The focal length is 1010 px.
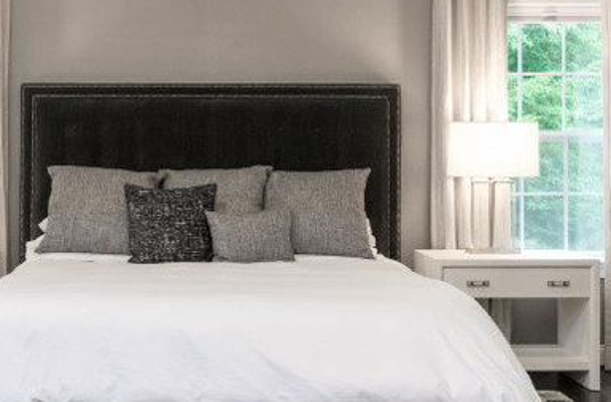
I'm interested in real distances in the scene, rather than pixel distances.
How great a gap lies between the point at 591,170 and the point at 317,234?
1953 millimetres

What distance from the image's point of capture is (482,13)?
552cm

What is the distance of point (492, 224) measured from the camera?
561 centimetres

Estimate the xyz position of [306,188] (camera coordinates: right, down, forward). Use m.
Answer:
(0.00, -0.06, 4.90)

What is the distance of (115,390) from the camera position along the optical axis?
3268 mm

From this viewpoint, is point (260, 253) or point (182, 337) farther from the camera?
point (260, 253)

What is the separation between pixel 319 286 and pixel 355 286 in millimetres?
136

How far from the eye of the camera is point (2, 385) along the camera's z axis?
3.23 meters

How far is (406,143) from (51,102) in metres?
1.94

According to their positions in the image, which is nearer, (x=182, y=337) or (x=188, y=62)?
(x=182, y=337)

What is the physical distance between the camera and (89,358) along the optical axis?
3268 mm

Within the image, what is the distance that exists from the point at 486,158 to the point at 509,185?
2.07 feet

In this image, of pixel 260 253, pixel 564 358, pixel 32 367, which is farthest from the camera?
pixel 564 358

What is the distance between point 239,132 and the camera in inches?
211

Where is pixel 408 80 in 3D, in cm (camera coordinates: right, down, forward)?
(56, -67, 560)

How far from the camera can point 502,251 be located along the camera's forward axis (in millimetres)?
5476

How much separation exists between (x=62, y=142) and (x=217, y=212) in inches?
43.6

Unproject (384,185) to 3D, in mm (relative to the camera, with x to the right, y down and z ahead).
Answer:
(413, -89, 5476)

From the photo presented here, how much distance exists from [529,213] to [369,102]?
3.77ft

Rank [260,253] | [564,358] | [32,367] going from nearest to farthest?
[32,367] < [260,253] < [564,358]

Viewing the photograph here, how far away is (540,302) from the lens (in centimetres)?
570

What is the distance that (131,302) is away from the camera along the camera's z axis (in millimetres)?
3373

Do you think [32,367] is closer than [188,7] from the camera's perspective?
Yes
